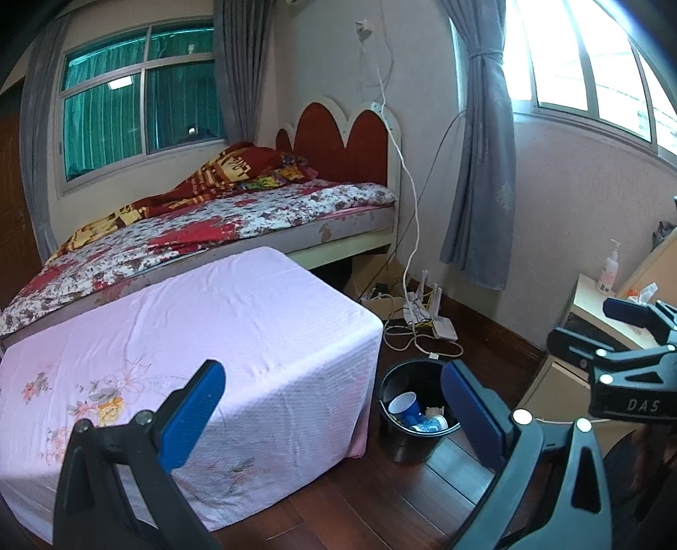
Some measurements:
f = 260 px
What's the distance from my viewpoint to the surface at 337,506? Use centimetres. Just the number.
Answer: 49.5
Based on this photo, what's the distance between the surface at 278,296 and the surface at 126,164? Use centimetres. Just the number.
Answer: 204.2
What is the distance between the camera and the surface at 254,340? Use centimetres. Just the number.
Answer: 45.0
am i right that the surface at 350,280 is further from camera than the surface at 278,296
Answer: yes
How far from the surface at 396,235 is the surface at 337,506? Use centimetres. Just the number.
Answer: 123.7
the camera and the surface at 387,96 more than 200 cm apart?
Answer: no
The surface at 126,164 is less than 68 cm from camera, true?
Answer: no
camera to the surface at 396,235 distance pls
Use centimetres. Just the number.
Answer: 133.1
